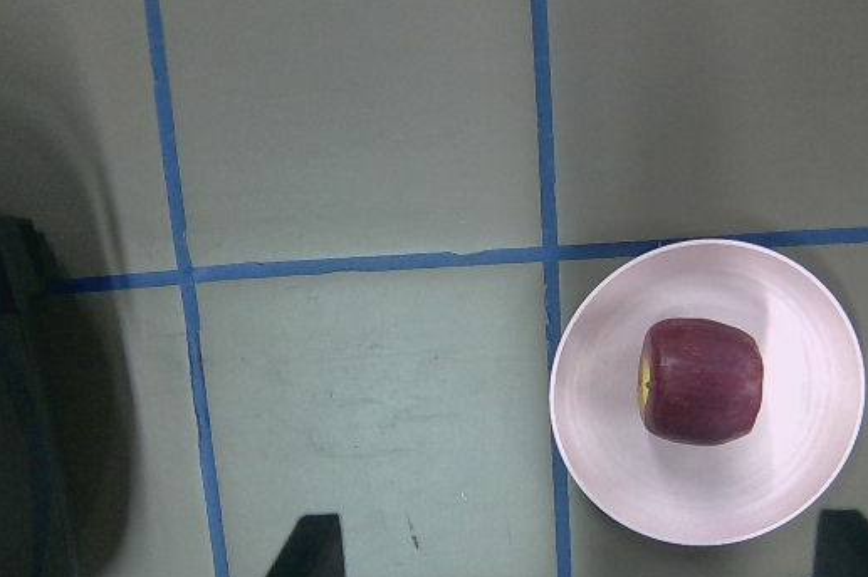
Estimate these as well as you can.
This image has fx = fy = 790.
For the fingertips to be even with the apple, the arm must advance 28 centimetres.
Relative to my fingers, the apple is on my right.
